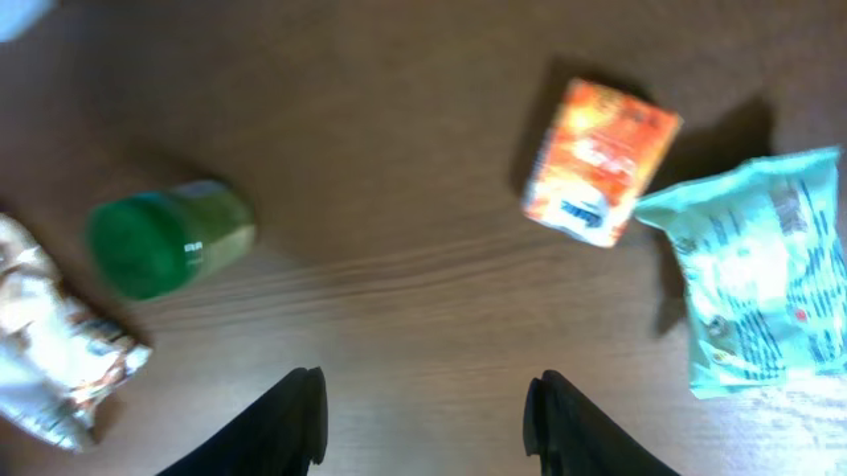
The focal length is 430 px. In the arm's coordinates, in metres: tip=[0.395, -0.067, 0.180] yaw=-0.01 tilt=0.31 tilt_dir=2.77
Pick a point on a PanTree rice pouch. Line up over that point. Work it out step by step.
PanTree rice pouch: pixel (745, 218)
Where the gripper would land: (509, 201)
Gap right in the picture ≈ 0.119 m
Gap up in the picture ≈ 0.005 m, after correcting for the viewing angle (in raw pixels, the point is below the landing spot)
Picture right, in the arm's axes = (cos(yaw), sin(yaw)) = (cos(-0.01), sin(-0.01)) = (1.000, -0.010)
Picture up, in the arm's axes = (-sin(yaw), cos(yaw)) = (0.010, 1.000)
Move = gap right * picture right + gap up * picture up = 0.119 * (1.000, -0.010) + 0.005 * (0.010, 1.000) = (0.119, 0.004) m
Target = tip + move = (0.395, -0.067) + (0.119, 0.004) = (0.514, -0.063) m
Length of the move = sqrt(0.119^2 + 0.004^2) = 0.119 m
Lined up before moving (within 0.02 m)? 0.119 >= 0.02, so no
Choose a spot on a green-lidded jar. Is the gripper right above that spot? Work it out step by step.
Green-lidded jar: pixel (172, 233)
Where the gripper would land: (509, 201)
Gap right in the picture ≈ -0.199 m
Gap up in the picture ≈ -0.020 m
Picture right, in the arm's axes = (cos(yaw), sin(yaw)) = (cos(-0.01), sin(-0.01)) = (1.000, -0.010)
Picture up, in the arm's axes = (-sin(yaw), cos(yaw)) = (0.010, 1.000)
Move = gap right * picture right + gap up * picture up = -0.199 * (1.000, -0.010) + (-0.020) * (0.010, 1.000) = (-0.199, -0.018) m
Target = tip + move = (0.395, -0.067) + (-0.199, -0.018) = (0.196, -0.085) m
Length of the move = sqrt((-0.199)^2 + (-0.018)^2) = 0.200 m
Lined up (within 0.02 m)? 0.200 >= 0.02, so no
